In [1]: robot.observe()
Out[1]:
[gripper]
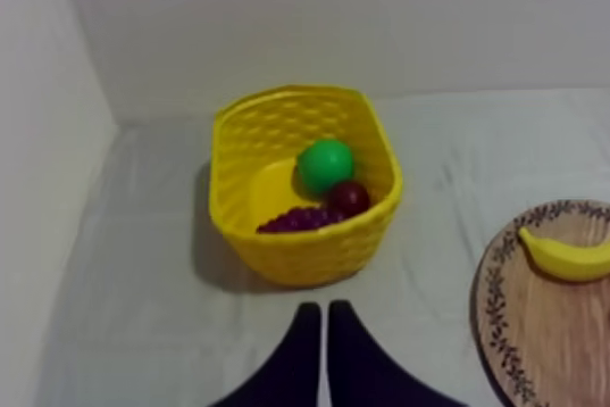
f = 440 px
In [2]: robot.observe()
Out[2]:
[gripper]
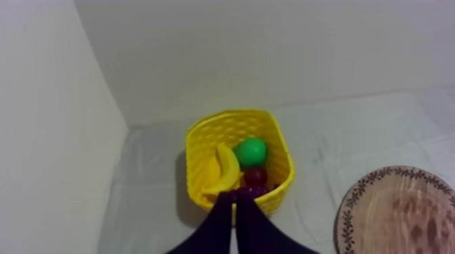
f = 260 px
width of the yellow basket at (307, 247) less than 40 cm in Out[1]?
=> yes
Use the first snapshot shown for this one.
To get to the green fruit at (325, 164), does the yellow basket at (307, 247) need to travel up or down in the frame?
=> up
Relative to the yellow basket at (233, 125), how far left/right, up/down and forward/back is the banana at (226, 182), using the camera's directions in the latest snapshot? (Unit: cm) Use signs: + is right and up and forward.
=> -1.5, -11.5, -5.6
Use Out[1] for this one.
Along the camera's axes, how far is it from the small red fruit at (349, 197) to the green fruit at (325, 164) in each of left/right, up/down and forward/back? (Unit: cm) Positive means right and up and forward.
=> -2.6, 3.9, 2.1
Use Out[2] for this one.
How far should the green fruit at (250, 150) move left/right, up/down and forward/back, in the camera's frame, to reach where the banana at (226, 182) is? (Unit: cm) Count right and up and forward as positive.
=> -5.0, -6.4, -2.0
